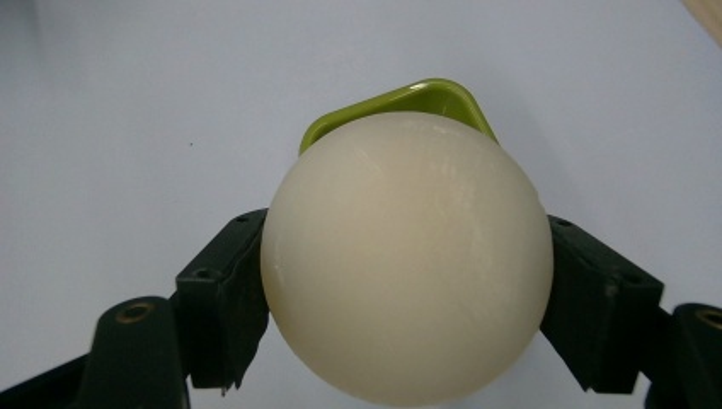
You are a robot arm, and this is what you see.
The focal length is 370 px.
### Along the viewing direction, how far away is the surface at (24,300)? Measure in cm.
20 cm.

### Point to a ball, then give the depth in cm.
(407,259), 7 cm

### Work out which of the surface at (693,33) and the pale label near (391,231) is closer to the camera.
Pale label not visible.

### How far back from the lens is the surface at (482,186)? Measure in cm.
7 cm.

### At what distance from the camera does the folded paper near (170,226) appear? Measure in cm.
Folded paper not visible.

